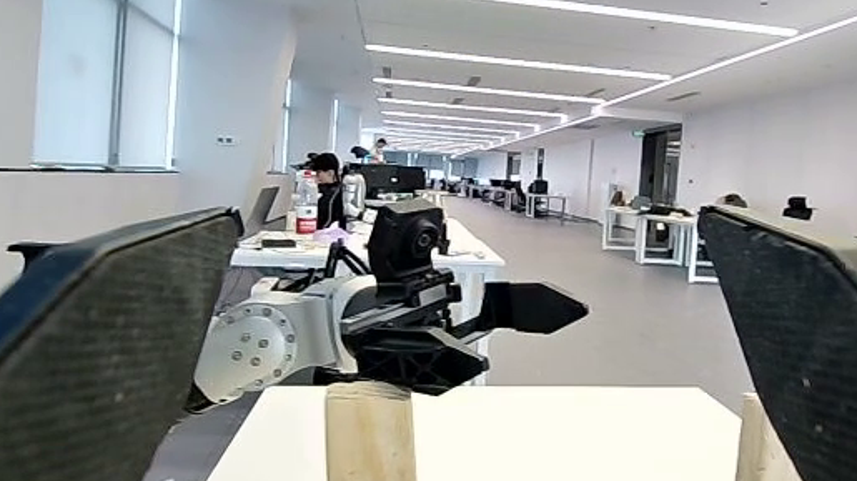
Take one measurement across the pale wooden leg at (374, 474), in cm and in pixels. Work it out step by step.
True span: about 4.2 cm
Opposite edges: (329, 476), (415, 473)
Apparent span = sqrt((415 - 329)^2 + (476 - 473)^2) = 86 px
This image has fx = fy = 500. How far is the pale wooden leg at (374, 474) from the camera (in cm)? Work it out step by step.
Depth = focal length * true span / apparent span = 500 * 4.2 / 86 = 24.4 cm
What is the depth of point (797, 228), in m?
0.070
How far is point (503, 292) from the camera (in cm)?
30.3
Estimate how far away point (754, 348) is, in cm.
7.8
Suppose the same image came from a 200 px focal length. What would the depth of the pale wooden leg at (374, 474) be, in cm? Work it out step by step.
Depth = focal length * true span / apparent span = 200 * 4.2 / 86 = 9.8 cm
